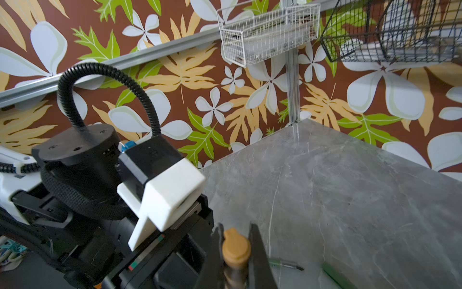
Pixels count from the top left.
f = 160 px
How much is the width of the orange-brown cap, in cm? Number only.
1.2
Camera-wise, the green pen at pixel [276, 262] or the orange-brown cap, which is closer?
orange-brown cap
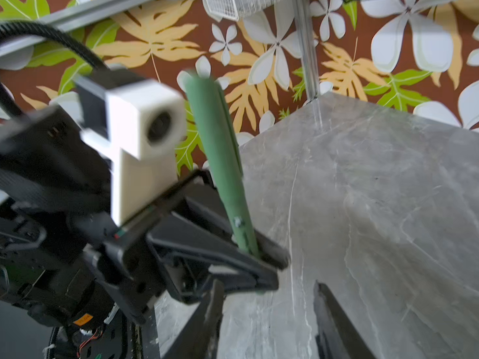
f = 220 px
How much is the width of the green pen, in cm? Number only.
1.5
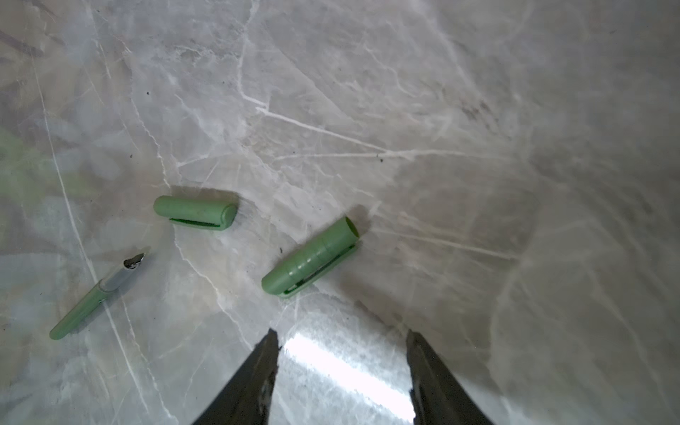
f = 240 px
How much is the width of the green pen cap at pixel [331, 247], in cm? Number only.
1.7
